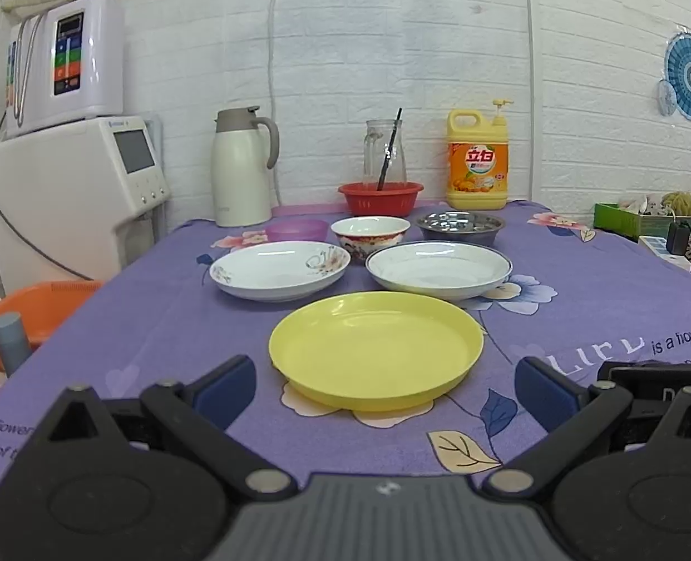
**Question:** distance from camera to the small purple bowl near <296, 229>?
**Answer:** ~626 millimeters

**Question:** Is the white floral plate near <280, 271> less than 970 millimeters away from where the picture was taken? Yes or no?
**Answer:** yes

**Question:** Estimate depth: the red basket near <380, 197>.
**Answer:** ~813 millimeters

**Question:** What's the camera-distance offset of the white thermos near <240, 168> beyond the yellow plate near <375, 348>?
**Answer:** ~469 millimeters

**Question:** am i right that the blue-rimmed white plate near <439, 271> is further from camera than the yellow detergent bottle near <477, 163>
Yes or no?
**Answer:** no

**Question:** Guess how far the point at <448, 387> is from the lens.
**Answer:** ~283 millimeters

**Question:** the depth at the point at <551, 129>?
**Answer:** ~955 millimeters

